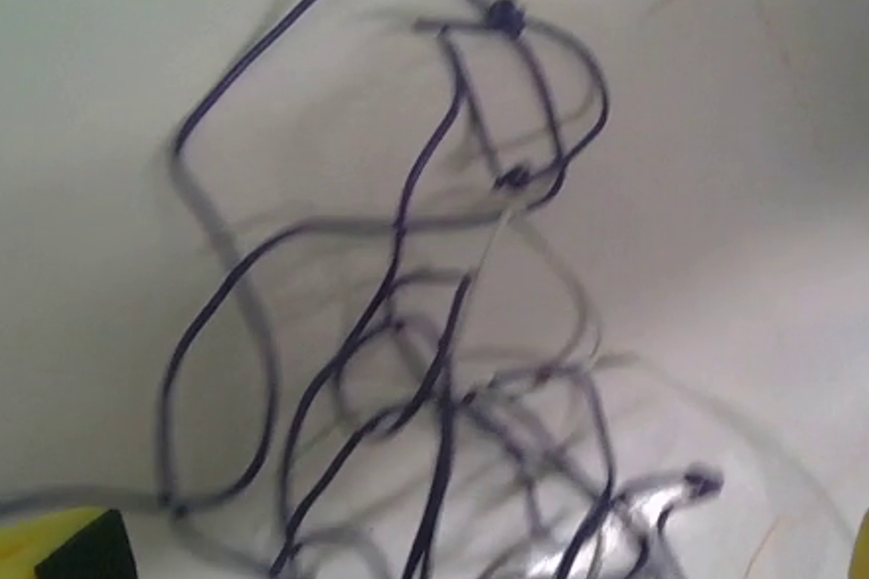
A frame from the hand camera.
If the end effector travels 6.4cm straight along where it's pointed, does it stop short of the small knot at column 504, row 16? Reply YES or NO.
YES
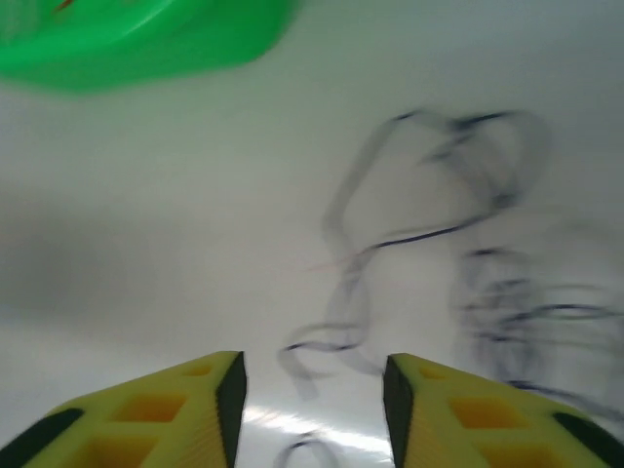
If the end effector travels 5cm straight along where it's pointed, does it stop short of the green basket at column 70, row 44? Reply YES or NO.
YES
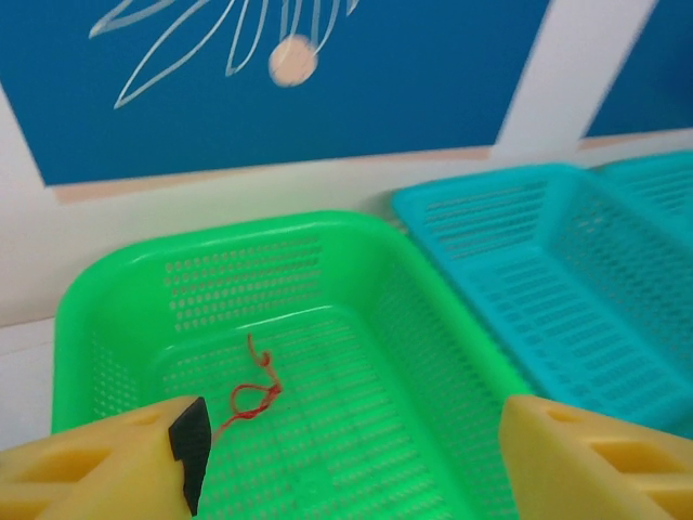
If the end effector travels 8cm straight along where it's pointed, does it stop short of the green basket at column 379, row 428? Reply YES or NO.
YES
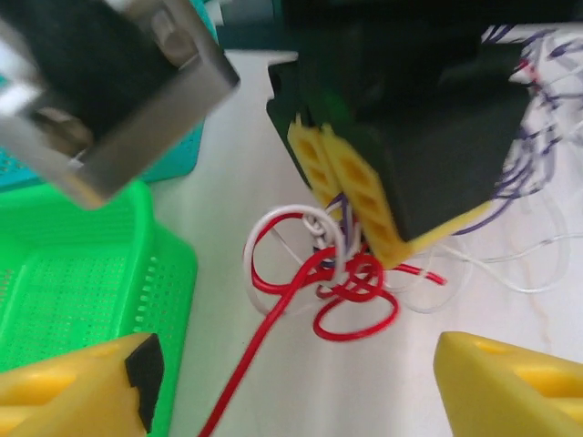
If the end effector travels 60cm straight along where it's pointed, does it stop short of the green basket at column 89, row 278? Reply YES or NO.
NO
